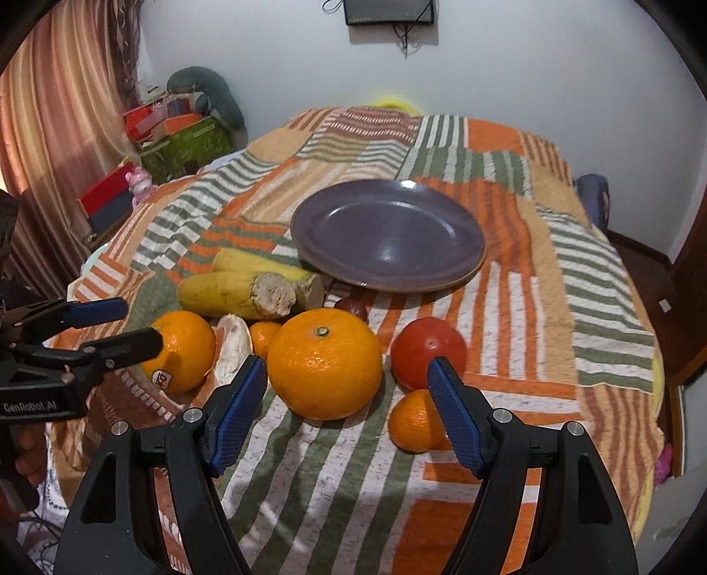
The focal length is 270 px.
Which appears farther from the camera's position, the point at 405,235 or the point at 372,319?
the point at 405,235

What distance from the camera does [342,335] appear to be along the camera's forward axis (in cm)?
14.3

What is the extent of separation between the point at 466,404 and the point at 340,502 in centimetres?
9.5

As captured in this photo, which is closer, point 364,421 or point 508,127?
point 364,421

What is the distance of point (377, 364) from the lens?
14.5 cm

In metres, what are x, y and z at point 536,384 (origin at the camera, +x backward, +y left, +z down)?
(-0.157, -0.140, 0.067)

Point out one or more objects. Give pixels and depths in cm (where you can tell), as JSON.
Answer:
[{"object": "small mandarin", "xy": [415, 420], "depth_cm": 13.0}, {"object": "pink toy", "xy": [139, 184], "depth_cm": 71.5}, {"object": "striped patchwork blanket", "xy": [507, 186], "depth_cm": 32.8}, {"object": "purple plate", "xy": [388, 235], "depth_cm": 27.2}, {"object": "red tomato", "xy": [428, 352]}]

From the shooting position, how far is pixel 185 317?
16.9 cm

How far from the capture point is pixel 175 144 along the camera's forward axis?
3.540 ft

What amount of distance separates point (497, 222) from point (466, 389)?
26.6cm

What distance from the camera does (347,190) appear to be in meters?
0.311

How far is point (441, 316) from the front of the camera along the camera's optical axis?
19.9 cm

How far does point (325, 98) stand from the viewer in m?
1.155

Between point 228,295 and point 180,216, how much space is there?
0.789 ft

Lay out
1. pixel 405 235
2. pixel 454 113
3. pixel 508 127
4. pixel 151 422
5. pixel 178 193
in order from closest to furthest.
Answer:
pixel 151 422, pixel 405 235, pixel 178 193, pixel 508 127, pixel 454 113

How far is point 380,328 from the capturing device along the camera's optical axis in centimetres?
19.8

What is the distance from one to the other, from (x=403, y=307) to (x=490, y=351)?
0.077m

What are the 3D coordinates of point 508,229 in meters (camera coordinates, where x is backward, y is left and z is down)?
(-0.264, -0.185, -0.072)
